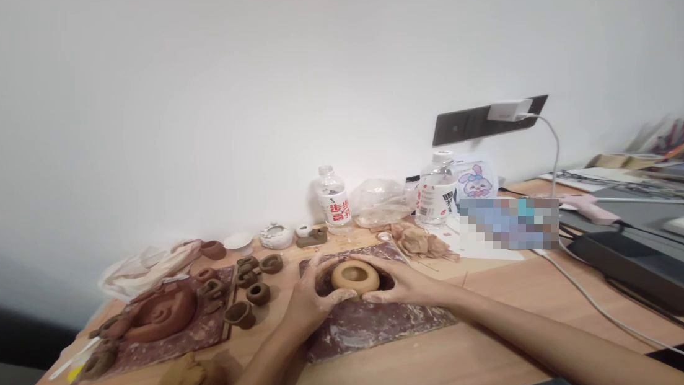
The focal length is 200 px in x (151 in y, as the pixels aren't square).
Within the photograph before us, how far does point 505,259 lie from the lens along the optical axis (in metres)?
0.371

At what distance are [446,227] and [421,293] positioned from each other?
9.95 inches

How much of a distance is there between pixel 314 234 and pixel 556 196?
21.96 inches

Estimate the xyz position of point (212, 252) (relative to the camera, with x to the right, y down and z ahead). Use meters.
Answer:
(-0.293, 0.180, 0.413)

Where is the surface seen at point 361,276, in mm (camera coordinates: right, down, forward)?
(32, 189, 332)

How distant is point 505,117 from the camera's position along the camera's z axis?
0.434 metres

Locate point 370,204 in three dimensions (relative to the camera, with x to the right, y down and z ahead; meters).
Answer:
(0.071, 0.041, 0.520)

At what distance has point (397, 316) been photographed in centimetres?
27.9

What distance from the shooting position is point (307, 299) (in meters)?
0.252

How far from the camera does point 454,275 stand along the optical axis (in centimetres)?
34.9

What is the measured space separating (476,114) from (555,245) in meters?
0.366

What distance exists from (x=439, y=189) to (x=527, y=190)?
359 mm

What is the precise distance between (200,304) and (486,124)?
760 mm

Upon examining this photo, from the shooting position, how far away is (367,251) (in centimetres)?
40.3

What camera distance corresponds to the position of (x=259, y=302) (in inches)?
12.14

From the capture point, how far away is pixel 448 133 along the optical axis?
472 mm

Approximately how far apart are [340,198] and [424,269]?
229 mm

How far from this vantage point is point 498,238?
45.9cm
